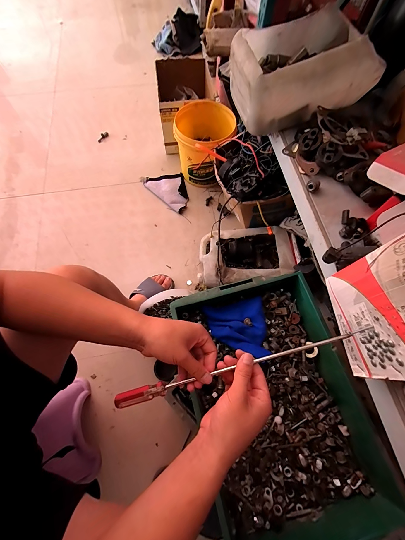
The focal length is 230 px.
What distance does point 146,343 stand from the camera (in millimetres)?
327

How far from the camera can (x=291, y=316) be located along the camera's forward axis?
632 millimetres

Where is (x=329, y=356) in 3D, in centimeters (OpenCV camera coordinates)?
(33.4, 22.9, 59.5)

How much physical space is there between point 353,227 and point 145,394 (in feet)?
1.684

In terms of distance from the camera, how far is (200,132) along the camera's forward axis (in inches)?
40.49

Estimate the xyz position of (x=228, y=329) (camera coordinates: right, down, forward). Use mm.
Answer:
(69, 158, 601)

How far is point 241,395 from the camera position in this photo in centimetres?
30.3

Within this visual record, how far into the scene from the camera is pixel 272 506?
1.672 feet

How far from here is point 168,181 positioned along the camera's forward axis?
1093mm

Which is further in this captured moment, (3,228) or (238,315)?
(3,228)

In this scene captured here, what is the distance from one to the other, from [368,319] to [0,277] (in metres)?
0.541

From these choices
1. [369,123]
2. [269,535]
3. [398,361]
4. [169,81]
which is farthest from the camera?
[169,81]

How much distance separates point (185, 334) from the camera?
338mm

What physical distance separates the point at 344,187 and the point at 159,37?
66.32 inches

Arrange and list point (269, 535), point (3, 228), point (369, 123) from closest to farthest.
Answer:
point (269, 535)
point (369, 123)
point (3, 228)

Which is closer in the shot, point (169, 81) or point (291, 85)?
point (291, 85)

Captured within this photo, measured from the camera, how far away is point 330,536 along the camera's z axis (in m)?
0.439

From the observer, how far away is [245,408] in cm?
29.6

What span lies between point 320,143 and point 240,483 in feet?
2.675

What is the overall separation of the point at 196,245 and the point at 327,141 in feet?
1.937

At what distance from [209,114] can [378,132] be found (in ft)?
2.112

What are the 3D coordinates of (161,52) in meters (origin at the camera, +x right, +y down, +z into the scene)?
(-0.271, -1.434, 1.504)
